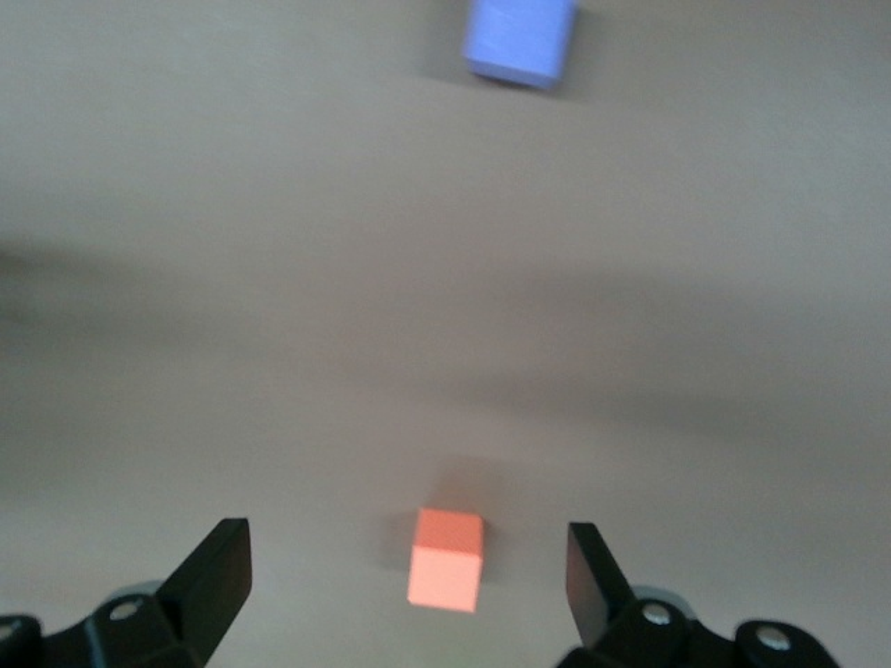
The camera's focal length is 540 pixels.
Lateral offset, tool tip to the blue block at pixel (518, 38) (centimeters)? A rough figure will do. right by 6cm
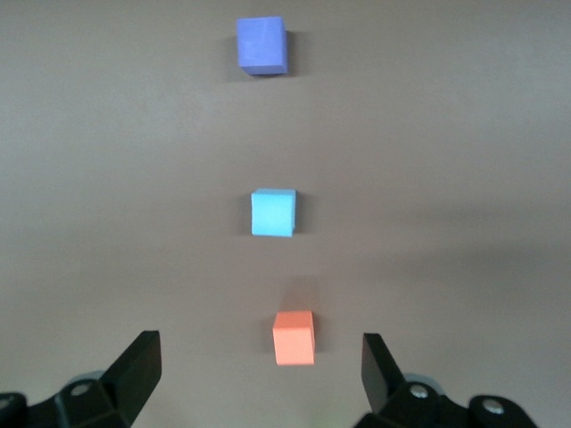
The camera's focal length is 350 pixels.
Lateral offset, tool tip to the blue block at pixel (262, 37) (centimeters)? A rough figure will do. left by 2cm
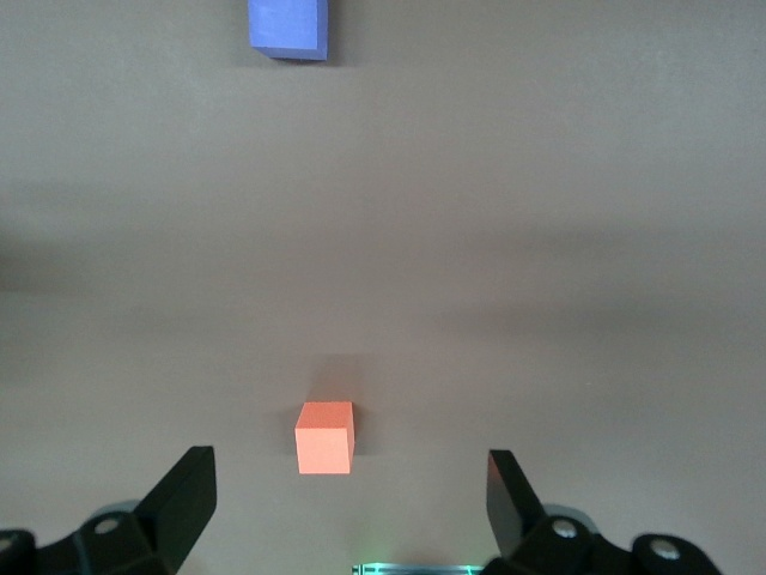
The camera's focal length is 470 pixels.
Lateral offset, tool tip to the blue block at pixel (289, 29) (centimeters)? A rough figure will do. left by 7cm
